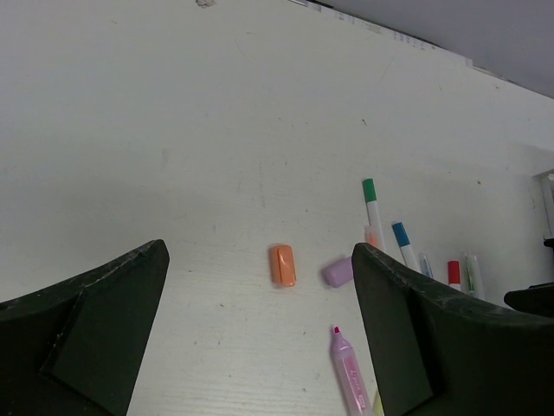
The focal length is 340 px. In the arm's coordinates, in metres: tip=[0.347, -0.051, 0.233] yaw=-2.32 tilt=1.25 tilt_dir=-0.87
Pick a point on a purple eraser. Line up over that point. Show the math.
Purple eraser: pixel (339, 273)
Where the gripper would land: (194, 296)
Offset right in the picture ≈ 0.154 m
Offset up in the picture ≈ 0.028 m
Picture right, in the arm's axes = (cos(yaw), sin(yaw)) = (cos(-2.32), sin(-2.32)) = (-0.681, -0.732)
Picture up, in the arm's axes = (-sin(yaw), cos(yaw)) = (0.732, -0.681)
Move = offset right × picture right + offset up × picture up = 0.154 × (-0.681, -0.732) + 0.028 × (0.732, -0.681) = (-0.084, -0.132) m
New position = tip + move = (0.347, -0.051) + (-0.084, -0.132) = (0.263, -0.183) m
Length of the move = √((-0.084)² + (-0.132)²) = 0.156 m
Lined up already (within 0.02 m)? 0.156 ≥ 0.02, so no
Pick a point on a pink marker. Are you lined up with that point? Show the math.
Pink marker: pixel (355, 392)
Where the gripper would land: (194, 296)
Offset right in the picture ≈ 0.172 m
Offset up in the picture ≈ -0.093 m
Picture right, in the arm's axes = (cos(yaw), sin(yaw)) = (cos(-2.32), sin(-2.32)) = (-0.681, -0.732)
Picture up, in the arm's axes = (-sin(yaw), cos(yaw)) = (0.732, -0.681)
Move = offset right × picture right + offset up × picture up = 0.172 × (-0.681, -0.732) + (-0.093) × (0.732, -0.681) = (-0.185, -0.063) m
New position = tip + move = (0.347, -0.051) + (-0.185, -0.063) = (0.162, -0.114) m
Length of the move = √((-0.185)² + (-0.063)²) = 0.195 m
Lined up (within 0.02 m)? 0.195 ≥ 0.02, so no
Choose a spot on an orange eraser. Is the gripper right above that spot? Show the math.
Orange eraser: pixel (281, 260)
Where the gripper would land: (194, 296)
Offset right in the picture ≈ 0.086 m
Offset up in the picture ≈ 0.039 m
Picture right, in the arm's axes = (cos(yaw), sin(yaw)) = (cos(-2.32), sin(-2.32)) = (-0.681, -0.732)
Picture up, in the arm's axes = (-sin(yaw), cos(yaw)) = (0.732, -0.681)
Move = offset right × picture right + offset up × picture up = 0.086 × (-0.681, -0.732) + 0.039 × (0.732, -0.681) = (-0.030, -0.090) m
New position = tip + move = (0.347, -0.051) + (-0.030, -0.090) = (0.317, -0.141) m
Length of the move = √((-0.030)² + (-0.090)²) = 0.095 m
Lined up (within 0.02 m)? 0.095 ≥ 0.02, so no
